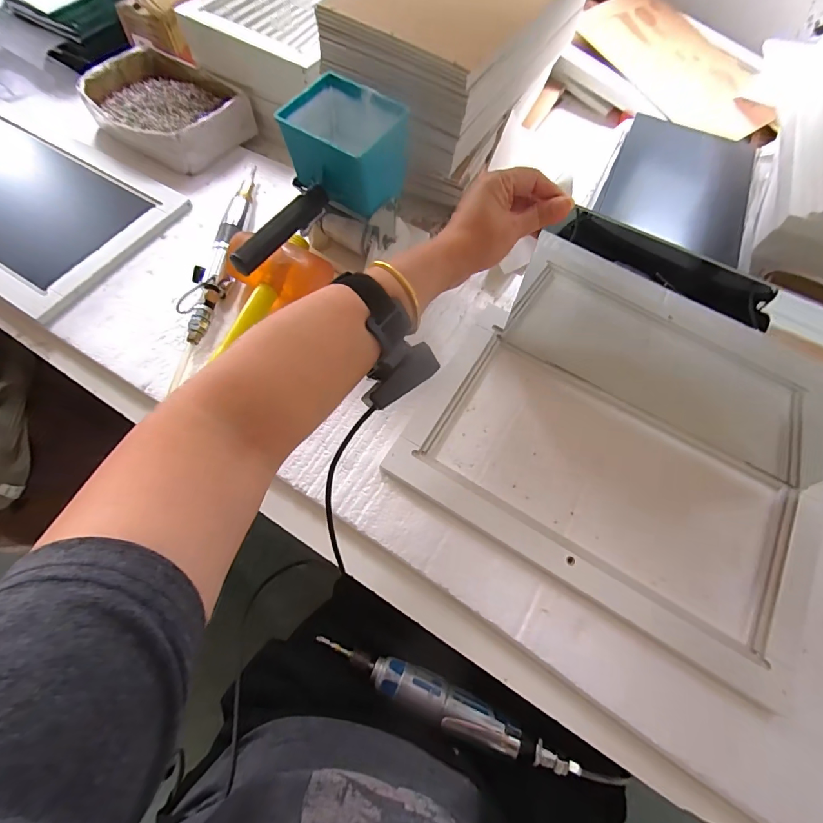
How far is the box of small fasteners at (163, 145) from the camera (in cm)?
63.4
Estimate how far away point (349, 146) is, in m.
0.405
